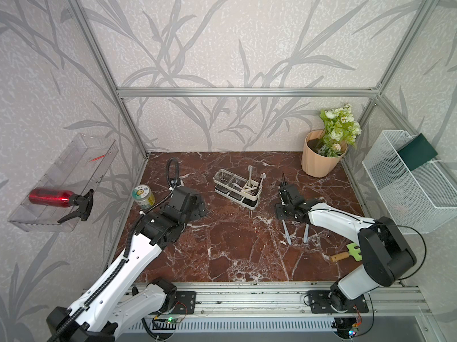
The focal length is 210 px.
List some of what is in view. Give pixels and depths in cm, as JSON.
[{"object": "aluminium frame", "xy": [383, 106], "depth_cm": 94.8}, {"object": "small green tin can", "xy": [142, 195], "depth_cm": 95.1}, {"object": "green white artificial flowers", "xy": [342, 131], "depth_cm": 93.4}, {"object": "white wire mesh basket", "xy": [420, 203], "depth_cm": 62.8}, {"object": "beige ribbed flower pot", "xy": [314, 164], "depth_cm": 102.5}, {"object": "aluminium mounting rail", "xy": [284, 300], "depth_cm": 76.5}]
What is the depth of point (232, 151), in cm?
125.3
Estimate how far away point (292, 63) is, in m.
0.89
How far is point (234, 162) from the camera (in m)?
1.19
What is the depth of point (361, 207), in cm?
101.9
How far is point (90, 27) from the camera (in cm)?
77.1
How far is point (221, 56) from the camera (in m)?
0.86
